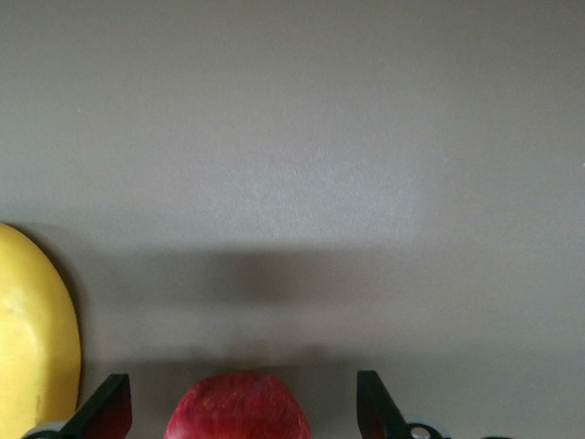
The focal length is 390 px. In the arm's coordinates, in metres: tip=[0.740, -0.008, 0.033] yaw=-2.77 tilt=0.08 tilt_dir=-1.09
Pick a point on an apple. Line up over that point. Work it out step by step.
Apple: at (235, 425)
Going straight down, the gripper lands at: (247, 375)
Offset right in the picture: about -0.003 m
Offset up in the picture: about -0.011 m
Picture right, in the arm's axes = (cos(yaw), sin(yaw)) = (cos(-2.77), sin(-2.77)) = (-0.932, -0.363)
Picture up, in the arm's axes = (-sin(yaw), cos(yaw)) = (0.363, -0.932)
Move = offset right * picture right + offset up * picture up = -0.003 * (-0.932, -0.363) + (-0.011) * (0.363, -0.932) = (-0.001, 0.011) m
Target = tip + move = (0.740, -0.008) + (-0.001, 0.011) = (0.739, 0.003) m
Length of the move = sqrt((-0.001)^2 + 0.011^2) = 0.011 m
Lined up before the move (within 0.02 m)? 0.011 < 0.02, so yes
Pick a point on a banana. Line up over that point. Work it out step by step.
Banana: at (19, 331)
Going straight down, the gripper lands at: (247, 375)
Offset right in the picture: about -0.101 m
Offset up in the picture: about 0.022 m
Picture right, in the arm's axes = (cos(yaw), sin(yaw)) = (cos(-2.77), sin(-2.77)) = (-0.932, -0.363)
Picture up, in the arm's axes = (-sin(yaw), cos(yaw)) = (0.363, -0.932)
Move = offset right * picture right + offset up * picture up = -0.101 * (-0.932, -0.363) + 0.022 * (0.363, -0.932) = (0.102, 0.016) m
Target = tip + move = (0.740, -0.008) + (0.102, 0.016) = (0.842, 0.008) m
Length of the move = sqrt(0.102^2 + 0.016^2) = 0.103 m
Lined up before the move (within 0.02 m)? 0.103 >= 0.02, so no
